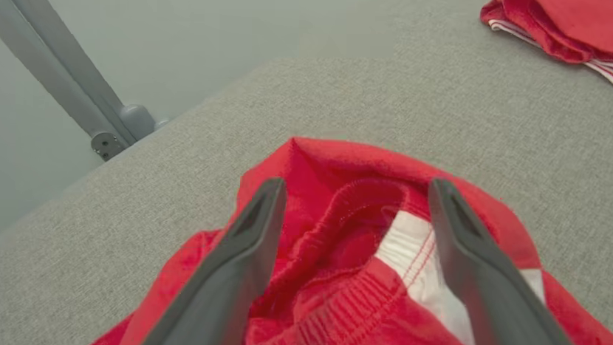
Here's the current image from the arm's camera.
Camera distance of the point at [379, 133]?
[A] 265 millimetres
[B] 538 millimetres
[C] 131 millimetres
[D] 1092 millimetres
[A]
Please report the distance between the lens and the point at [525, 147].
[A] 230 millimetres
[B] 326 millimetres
[A]
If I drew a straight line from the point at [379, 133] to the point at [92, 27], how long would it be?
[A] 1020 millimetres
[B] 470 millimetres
[B]
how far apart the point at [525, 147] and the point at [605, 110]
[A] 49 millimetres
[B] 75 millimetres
[B]
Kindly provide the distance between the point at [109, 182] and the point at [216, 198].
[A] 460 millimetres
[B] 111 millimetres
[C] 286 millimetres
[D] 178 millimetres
[B]
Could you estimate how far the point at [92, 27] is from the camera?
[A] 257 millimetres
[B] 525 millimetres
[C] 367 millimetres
[B]
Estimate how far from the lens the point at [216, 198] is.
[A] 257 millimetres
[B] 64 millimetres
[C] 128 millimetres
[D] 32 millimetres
[A]
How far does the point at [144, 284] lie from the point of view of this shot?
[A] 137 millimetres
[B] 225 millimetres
[B]
